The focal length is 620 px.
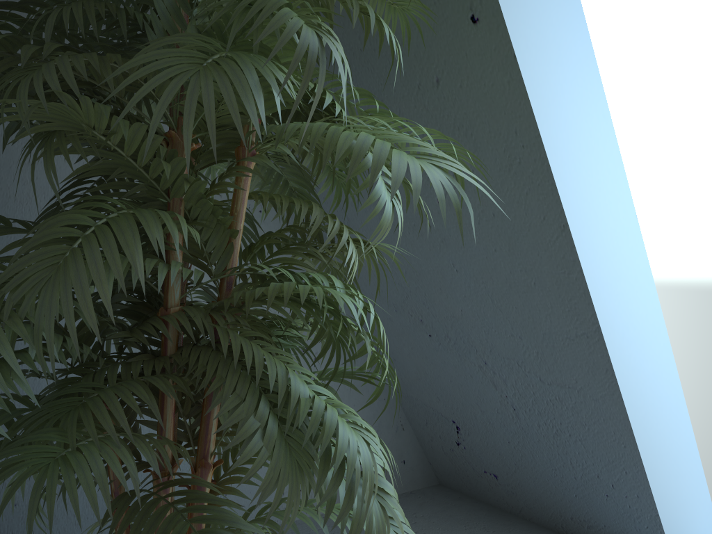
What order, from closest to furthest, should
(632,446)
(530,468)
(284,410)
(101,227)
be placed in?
(101,227), (284,410), (632,446), (530,468)

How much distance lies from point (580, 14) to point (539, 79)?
0.26 metres

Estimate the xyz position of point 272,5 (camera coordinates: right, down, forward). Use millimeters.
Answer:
(-80, -251, 592)

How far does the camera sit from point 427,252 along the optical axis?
2037 millimetres

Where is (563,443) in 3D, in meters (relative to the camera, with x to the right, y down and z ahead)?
(0.72, 0.61, 2.13)

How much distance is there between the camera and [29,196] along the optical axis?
5.86ft

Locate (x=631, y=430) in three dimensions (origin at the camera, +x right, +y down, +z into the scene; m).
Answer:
(0.83, 0.50, 1.86)

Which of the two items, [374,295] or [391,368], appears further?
[374,295]

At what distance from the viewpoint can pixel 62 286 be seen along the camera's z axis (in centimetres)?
67

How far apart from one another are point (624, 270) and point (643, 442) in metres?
0.56

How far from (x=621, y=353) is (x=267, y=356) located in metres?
1.31

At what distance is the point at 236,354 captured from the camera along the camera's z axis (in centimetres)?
83

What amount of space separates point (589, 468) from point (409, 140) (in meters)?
1.78

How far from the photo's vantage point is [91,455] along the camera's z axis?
0.69 m

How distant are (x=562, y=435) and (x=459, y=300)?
1.93 ft

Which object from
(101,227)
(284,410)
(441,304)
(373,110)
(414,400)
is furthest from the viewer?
(414,400)

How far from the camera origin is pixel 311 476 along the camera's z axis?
0.79 m

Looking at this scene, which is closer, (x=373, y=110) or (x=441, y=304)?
(x=373, y=110)

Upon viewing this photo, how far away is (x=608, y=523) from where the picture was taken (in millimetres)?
2224

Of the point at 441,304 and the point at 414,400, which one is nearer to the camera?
the point at 441,304

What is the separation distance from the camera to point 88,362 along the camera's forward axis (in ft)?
2.89

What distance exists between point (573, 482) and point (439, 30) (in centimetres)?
164

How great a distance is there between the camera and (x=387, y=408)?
2.75 m
